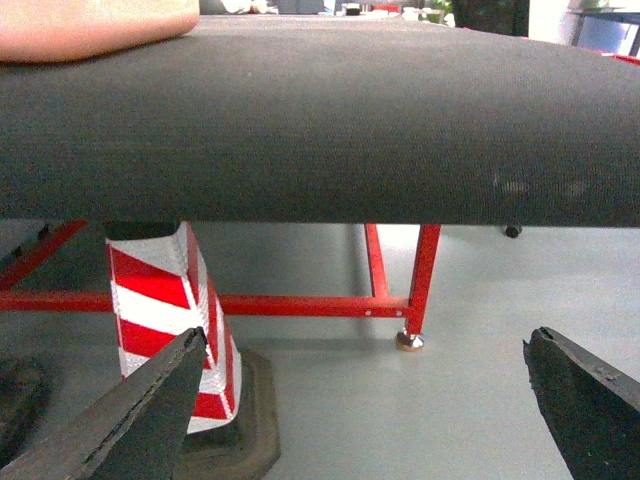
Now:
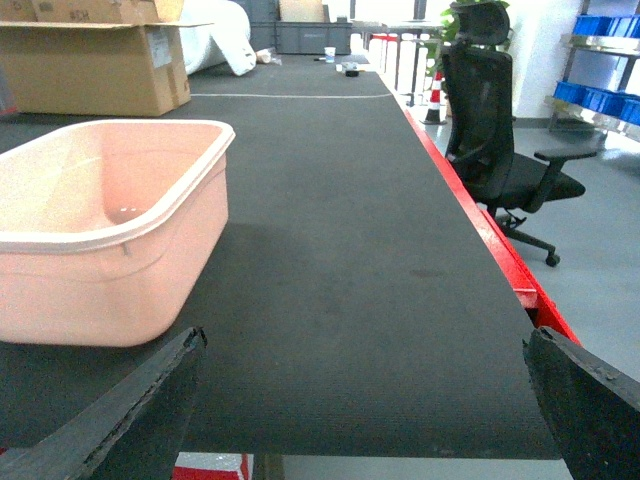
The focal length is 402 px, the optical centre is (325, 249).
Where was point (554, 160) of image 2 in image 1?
hidden
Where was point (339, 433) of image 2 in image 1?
[351, 128]
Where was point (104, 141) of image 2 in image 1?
out of view
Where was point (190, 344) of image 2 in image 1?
on the gripper
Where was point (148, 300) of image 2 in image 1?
out of view
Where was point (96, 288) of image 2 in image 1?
out of view
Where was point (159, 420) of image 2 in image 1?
on the gripper
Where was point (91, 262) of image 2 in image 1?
out of view
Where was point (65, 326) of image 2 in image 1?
out of view
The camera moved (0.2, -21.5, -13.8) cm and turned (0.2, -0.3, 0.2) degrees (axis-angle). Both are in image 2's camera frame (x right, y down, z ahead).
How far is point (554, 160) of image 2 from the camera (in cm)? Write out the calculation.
Match in image 1: hidden, so can't triangulate
Depth ≈ 153.5 cm
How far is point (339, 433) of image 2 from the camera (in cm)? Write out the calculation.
Match in image 1: (351, 128)
Lens distortion: small
Corrected for the turn = (351, 128) rotated by (-0.2, 0.3, -0.2) degrees = (353, 129)
Shift in y = 129 − 433 = -304 px
Pixels from centre = 129 − 249 = -120 px
Depth = (focal length × move down − pixels from centre × move ahead) ÷ shift = (402 × (-21.5) − (-120) × (-13.8)) ÷ (-304) = (-8643 − 1656) ÷ (-304) = -10299 ÷ (-304) = 33.9 cm
